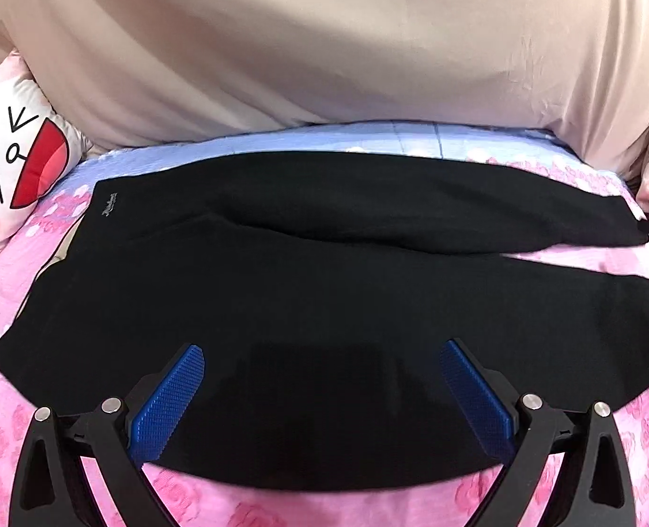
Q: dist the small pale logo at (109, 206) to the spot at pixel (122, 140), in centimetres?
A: 25.1 centimeters
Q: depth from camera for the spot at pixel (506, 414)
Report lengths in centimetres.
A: 6.2 centimeters
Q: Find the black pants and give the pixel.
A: (322, 308)
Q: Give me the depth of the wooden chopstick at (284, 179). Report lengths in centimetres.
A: Not visible
